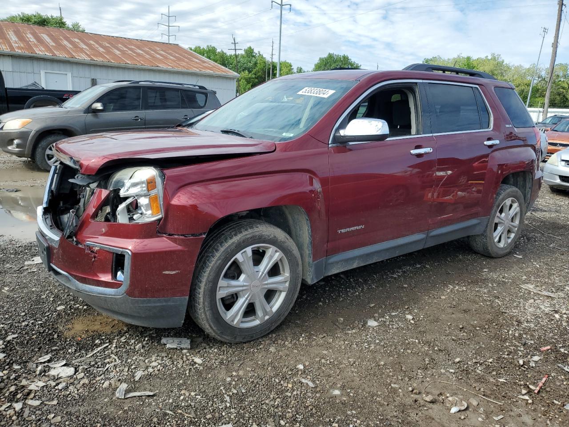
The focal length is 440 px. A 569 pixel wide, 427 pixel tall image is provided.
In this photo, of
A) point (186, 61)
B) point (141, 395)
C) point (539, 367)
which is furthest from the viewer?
point (186, 61)

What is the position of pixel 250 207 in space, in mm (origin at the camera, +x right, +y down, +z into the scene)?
(-212, -35, 2732)

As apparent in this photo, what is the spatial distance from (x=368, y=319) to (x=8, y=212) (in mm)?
5097

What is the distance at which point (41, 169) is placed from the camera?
906 cm

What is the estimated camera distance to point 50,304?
10.9ft

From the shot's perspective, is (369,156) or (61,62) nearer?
(369,156)

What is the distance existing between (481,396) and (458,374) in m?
0.21

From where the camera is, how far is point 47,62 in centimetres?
2019

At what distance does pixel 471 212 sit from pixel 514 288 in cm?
81

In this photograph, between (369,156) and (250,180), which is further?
(369,156)

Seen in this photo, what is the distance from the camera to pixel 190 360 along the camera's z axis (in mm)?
2758

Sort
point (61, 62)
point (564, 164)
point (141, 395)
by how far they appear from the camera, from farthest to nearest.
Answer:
point (61, 62) → point (564, 164) → point (141, 395)

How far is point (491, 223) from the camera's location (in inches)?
182

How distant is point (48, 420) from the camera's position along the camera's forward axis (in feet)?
7.17

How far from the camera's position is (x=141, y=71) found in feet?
75.3

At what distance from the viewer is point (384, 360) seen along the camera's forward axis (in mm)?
2861

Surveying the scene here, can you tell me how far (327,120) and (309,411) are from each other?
194cm

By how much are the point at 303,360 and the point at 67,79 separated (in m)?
22.2

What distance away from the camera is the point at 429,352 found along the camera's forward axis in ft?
9.74

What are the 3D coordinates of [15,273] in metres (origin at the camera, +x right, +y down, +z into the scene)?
(-2.39, 0.53, 3.88)

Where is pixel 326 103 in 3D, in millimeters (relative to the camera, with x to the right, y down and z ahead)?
(324, -835, 3334)

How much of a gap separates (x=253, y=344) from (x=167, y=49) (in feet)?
91.0

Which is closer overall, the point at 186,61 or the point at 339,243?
the point at 339,243
